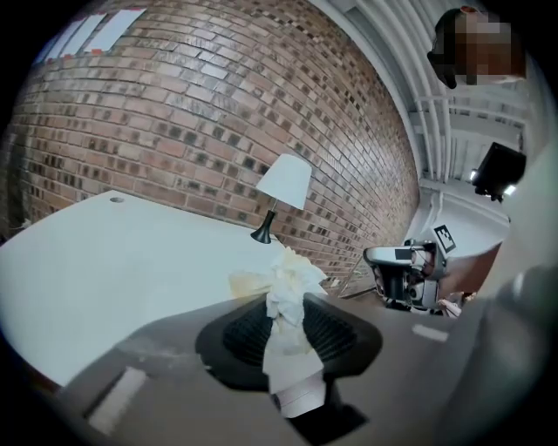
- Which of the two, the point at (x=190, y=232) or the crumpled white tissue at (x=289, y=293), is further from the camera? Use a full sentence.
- Comparing the crumpled white tissue at (x=289, y=293) and the point at (x=190, y=232), the more distant object is the point at (x=190, y=232).
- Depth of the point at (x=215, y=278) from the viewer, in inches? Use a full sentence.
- The z-distance from the camera to the point at (x=215, y=278) is 10.0 in.
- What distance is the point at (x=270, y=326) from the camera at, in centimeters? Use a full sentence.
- From the viewpoint of this photo, the point at (x=270, y=326) is 9.7 cm away.
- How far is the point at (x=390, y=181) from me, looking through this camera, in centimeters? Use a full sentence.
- The depth of the point at (x=390, y=181) is 114.6 cm.
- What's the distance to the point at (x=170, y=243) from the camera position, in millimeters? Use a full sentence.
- The camera sees the point at (x=170, y=243) at a depth of 273 mm.
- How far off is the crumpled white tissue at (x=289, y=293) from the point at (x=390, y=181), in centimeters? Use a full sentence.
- Measured in 3D, the distance from the point at (x=390, y=181) to the crumpled white tissue at (x=289, y=293) is 164.5 cm.
